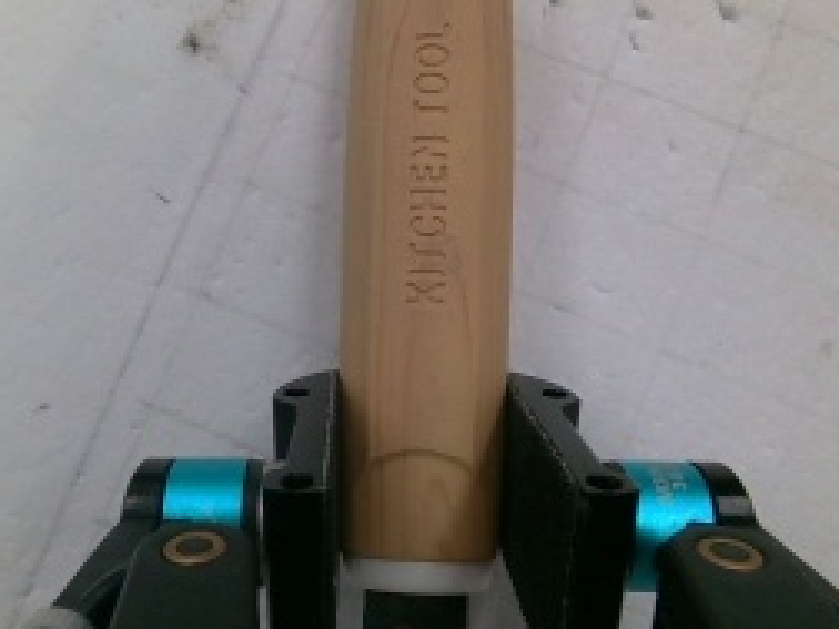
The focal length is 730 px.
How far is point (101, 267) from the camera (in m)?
0.12
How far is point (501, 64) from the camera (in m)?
0.09
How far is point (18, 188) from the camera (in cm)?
11.8
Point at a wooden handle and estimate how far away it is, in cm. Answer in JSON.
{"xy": [431, 81], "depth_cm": 8.5}
